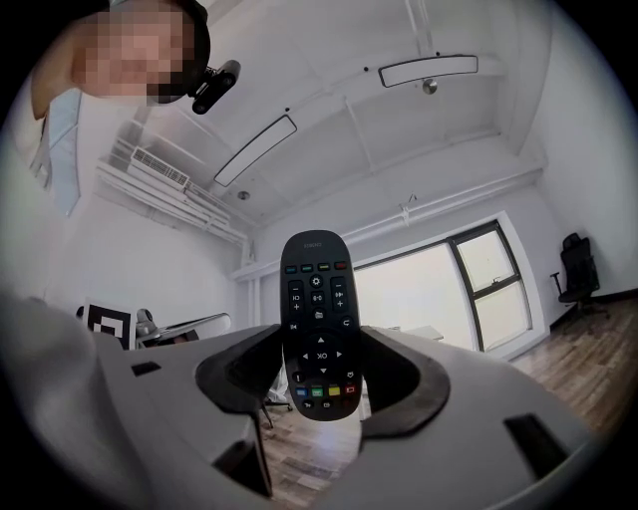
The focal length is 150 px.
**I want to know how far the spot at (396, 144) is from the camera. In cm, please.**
190.3 cm.

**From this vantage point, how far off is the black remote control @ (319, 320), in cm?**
9.0 cm.

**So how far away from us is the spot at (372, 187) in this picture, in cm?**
216.9 cm.

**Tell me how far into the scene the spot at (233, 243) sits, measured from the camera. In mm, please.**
2906 mm.

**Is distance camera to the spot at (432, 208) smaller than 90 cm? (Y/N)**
N.

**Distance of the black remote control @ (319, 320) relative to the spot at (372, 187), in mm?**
2467 mm.

